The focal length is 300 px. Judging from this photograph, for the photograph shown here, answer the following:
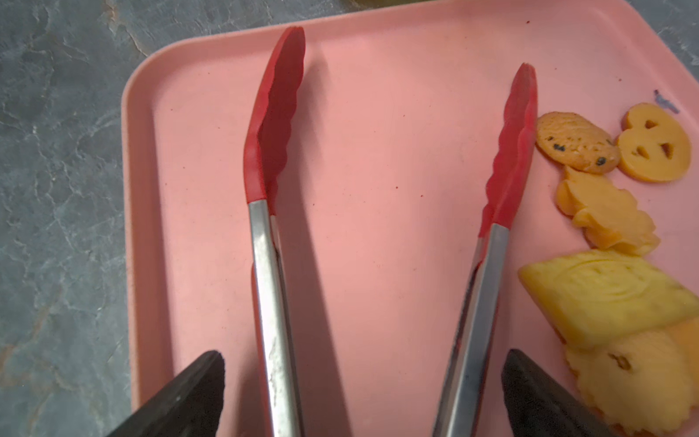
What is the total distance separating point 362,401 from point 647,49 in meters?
0.258

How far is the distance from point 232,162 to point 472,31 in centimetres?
16.5

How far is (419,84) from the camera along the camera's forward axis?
0.542 feet

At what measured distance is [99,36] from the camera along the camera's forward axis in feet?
0.555

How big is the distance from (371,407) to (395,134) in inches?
4.54

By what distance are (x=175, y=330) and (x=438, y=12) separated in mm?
210

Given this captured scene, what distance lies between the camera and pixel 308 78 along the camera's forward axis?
16.3cm

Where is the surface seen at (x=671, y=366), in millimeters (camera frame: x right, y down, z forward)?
(118, 50, 104)

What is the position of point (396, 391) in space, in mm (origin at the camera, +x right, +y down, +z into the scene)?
(18, 61, 114)

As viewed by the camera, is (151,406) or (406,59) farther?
(406,59)

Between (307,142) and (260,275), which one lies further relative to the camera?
(307,142)

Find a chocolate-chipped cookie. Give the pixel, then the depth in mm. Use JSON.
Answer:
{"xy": [574, 142], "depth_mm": 140}

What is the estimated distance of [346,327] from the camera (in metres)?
0.121

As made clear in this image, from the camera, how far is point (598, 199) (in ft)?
0.417

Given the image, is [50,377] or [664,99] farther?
[664,99]

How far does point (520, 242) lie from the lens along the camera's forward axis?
5.32 inches

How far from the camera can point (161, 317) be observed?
0.118 m

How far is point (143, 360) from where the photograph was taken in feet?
0.354
